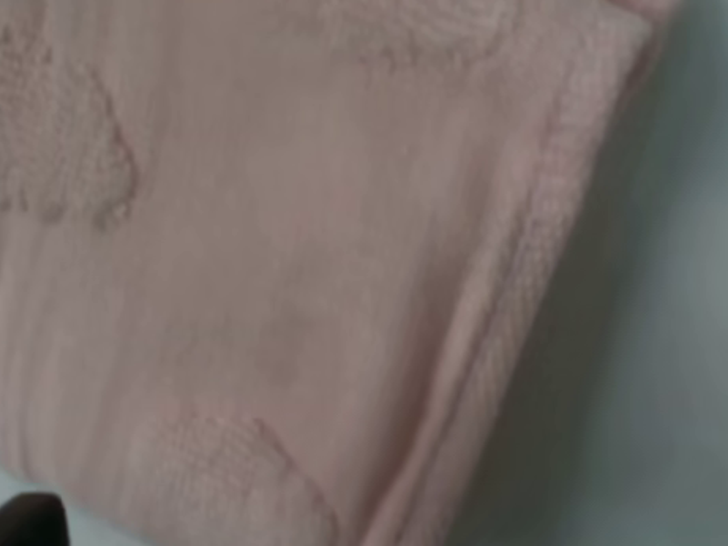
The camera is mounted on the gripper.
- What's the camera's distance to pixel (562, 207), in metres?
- ~0.130 meters.
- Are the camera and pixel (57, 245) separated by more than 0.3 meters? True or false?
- False.
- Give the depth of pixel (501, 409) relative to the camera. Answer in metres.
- ~0.157 meters.
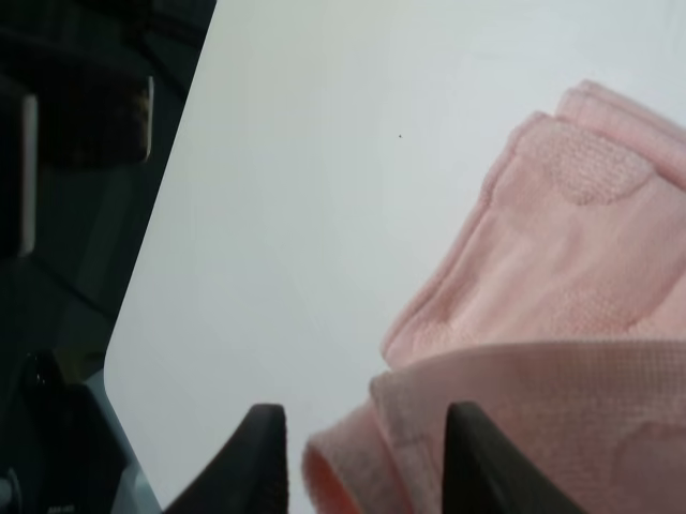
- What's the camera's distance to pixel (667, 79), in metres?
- ~0.183 meters.
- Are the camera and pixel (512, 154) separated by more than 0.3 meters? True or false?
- False.
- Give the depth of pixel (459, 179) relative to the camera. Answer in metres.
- ~0.238 meters.
